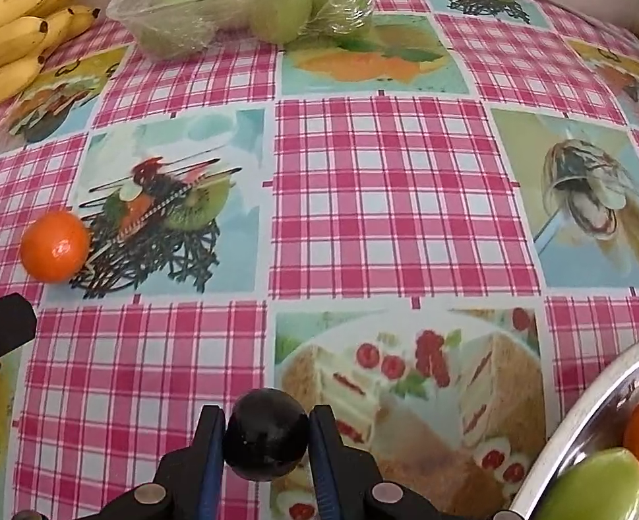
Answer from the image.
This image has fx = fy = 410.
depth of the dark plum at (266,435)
10.0 cm.
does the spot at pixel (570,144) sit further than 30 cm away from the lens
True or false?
False
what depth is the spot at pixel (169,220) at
I'd say 19.0 cm.
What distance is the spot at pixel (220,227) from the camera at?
Looks like 18.6 cm.
